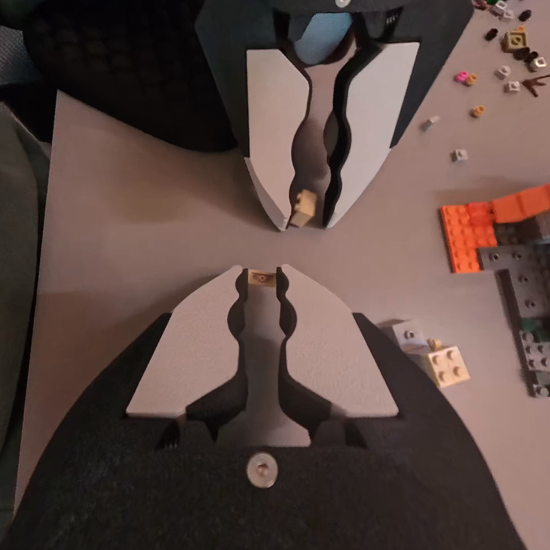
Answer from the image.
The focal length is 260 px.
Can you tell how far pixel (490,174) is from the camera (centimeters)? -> 20.5 cm
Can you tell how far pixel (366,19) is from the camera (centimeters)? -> 10.3 cm
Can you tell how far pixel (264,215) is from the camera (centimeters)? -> 18.1 cm
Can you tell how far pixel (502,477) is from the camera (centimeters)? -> 15.3 cm
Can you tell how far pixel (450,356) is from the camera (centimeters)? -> 13.1 cm
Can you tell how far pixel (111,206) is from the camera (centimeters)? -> 17.2 cm
